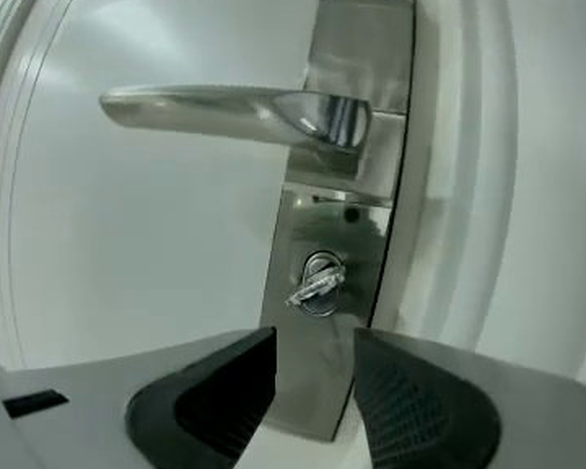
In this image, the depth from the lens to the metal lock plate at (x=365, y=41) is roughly 12.5 cm.
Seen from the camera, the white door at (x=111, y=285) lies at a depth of 19.8 cm.
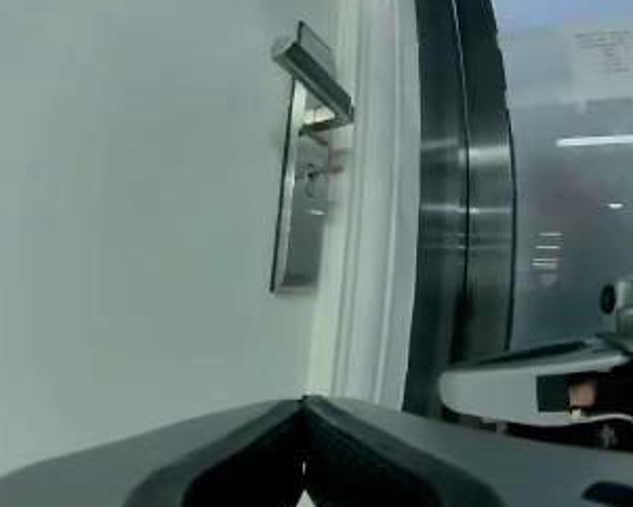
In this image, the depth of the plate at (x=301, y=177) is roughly 33.9 cm.
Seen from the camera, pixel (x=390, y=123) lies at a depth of 44.8 cm.
